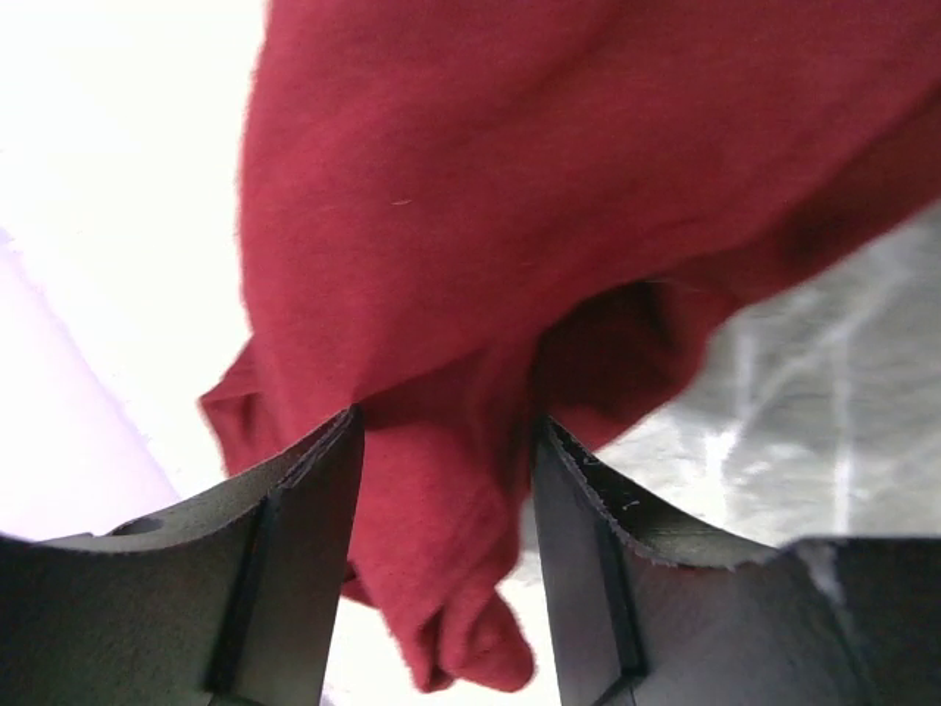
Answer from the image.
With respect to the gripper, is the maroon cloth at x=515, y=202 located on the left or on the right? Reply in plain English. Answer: The side of the gripper that the maroon cloth at x=515, y=202 is on is the right.
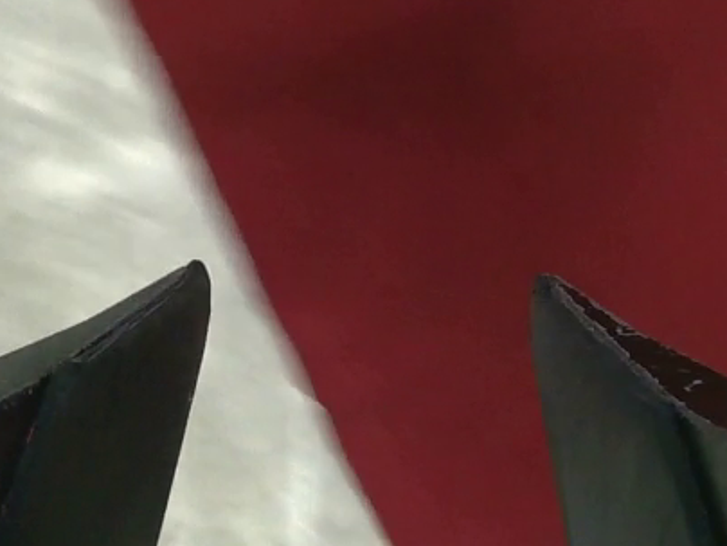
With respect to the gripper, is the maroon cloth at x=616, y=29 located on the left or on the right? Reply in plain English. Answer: The side of the gripper that the maroon cloth at x=616, y=29 is on is the right.
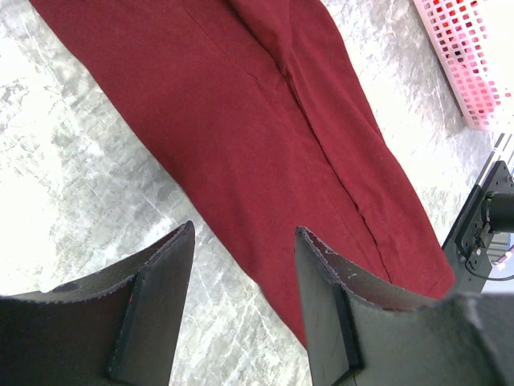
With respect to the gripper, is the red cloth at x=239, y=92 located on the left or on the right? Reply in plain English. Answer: The side of the gripper that the red cloth at x=239, y=92 is on is the left.
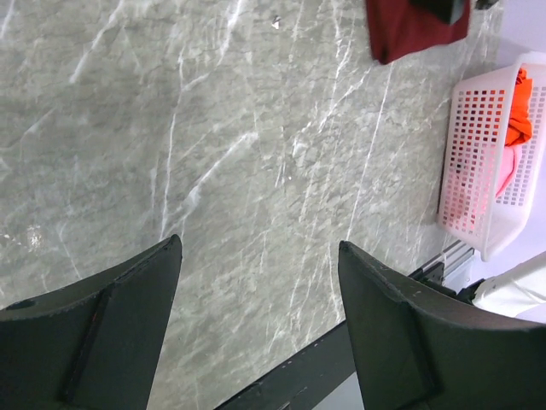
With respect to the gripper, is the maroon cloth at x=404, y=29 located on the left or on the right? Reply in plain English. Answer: The side of the gripper that the maroon cloth at x=404, y=29 is on is the right.
